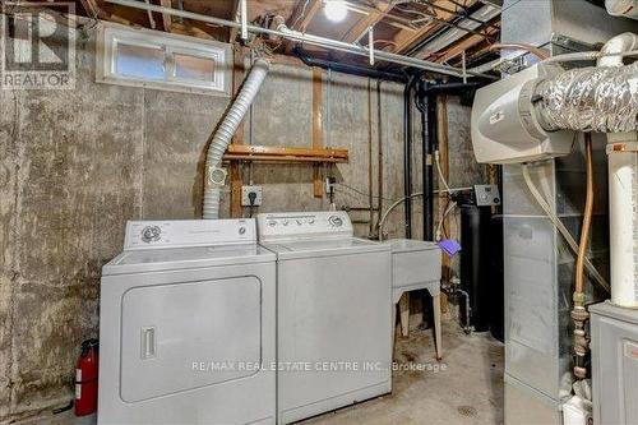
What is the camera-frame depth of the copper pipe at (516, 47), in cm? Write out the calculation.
Edge pixels: (491, 45), (549, 55)
Real span across the line of sight ≈ 28.4 cm
Span in pixels = √((549 − 491)² + (55 − 45)²) = 59 px
Focal length ≈ 320 px
Distance from the camera = focal length × real span / span in pixels = 320 × 28.4 / 59 = 154.0 cm
